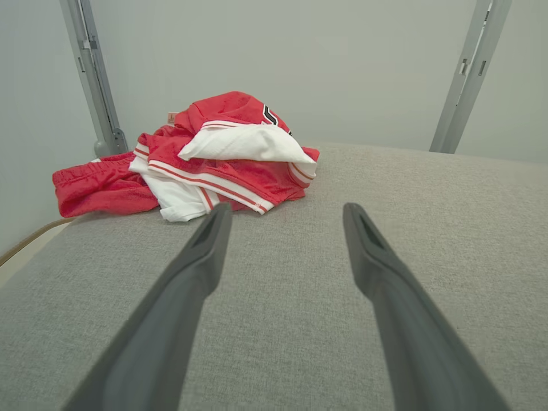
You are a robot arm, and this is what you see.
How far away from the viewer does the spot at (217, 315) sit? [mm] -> Looks like 221 mm.
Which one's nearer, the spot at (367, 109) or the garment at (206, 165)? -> The garment at (206, 165) is closest.
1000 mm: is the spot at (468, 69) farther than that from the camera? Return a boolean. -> False
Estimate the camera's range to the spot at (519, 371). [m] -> The depth is 0.190 m.
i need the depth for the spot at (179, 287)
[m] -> Depth: 0.071 m.
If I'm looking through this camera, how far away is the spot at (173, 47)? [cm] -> Estimated at 72.8 cm.
